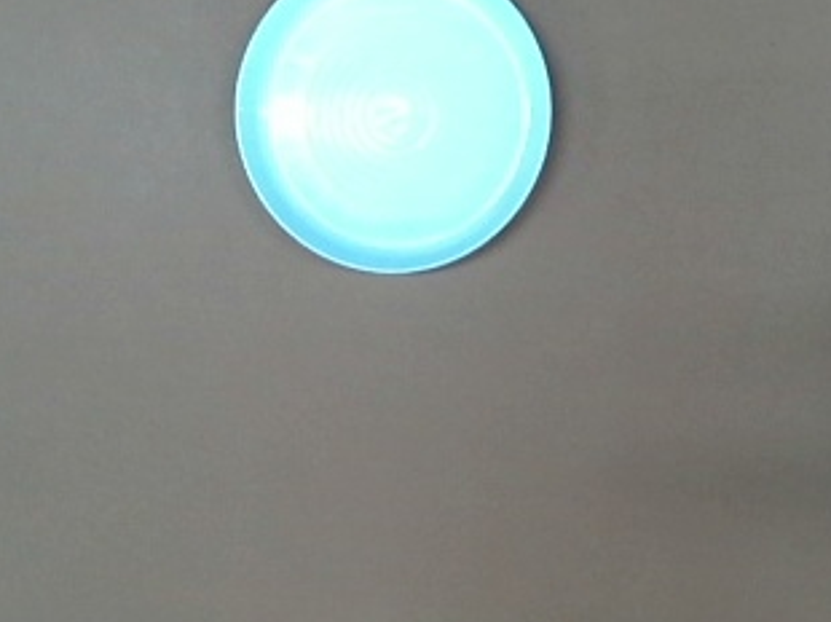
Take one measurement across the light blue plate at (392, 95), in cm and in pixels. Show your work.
Real span ≈ 18.4 cm
Edges: (237, 111), (550, 111)
Apparent span = 550 − 237 = 313 px
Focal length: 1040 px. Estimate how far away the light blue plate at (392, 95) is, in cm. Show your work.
Distance = focal length × real span / apparent span = 1040 × 18.4 / 313 = 61.1 cm
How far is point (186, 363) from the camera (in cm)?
64.8
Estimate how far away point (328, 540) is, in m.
0.656
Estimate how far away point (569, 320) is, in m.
0.627
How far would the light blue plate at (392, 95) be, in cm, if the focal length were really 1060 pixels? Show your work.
Distance = focal length × real span / apparent span = 1060 × 18.4 / 313 = 62.3 cm
